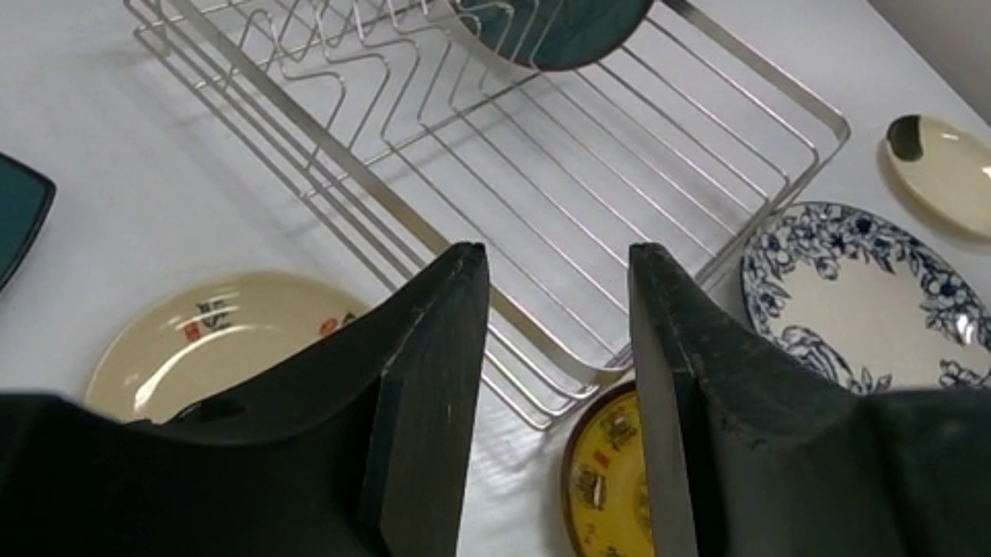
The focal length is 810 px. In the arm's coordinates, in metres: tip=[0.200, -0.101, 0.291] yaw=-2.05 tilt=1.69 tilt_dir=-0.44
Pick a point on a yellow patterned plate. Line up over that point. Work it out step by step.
Yellow patterned plate: pixel (605, 486)
Going straight down, the gripper lands: below the image
Offset right in the image ≈ 0.116 m
Offset up in the image ≈ 0.098 m
Image right, in the arm's axes = (cos(yaw), sin(yaw)) = (cos(-2.05), sin(-2.05)) = (-0.461, -0.887)
Image up, in the arm's axes = (-sin(yaw), cos(yaw)) = (0.887, -0.461)
Move = offset right * image right + offset up * image up = 0.116 * (-0.461, -0.887) + 0.098 * (0.887, -0.461) = (0.033, -0.148) m
New position = tip + move = (0.200, -0.101) + (0.033, -0.148) = (0.233, -0.249) m
Length of the move = sqrt(0.033^2 + (-0.148)^2) = 0.152 m
Lined up before the move (within 0.02 m)? 0.152 >= 0.02, so no
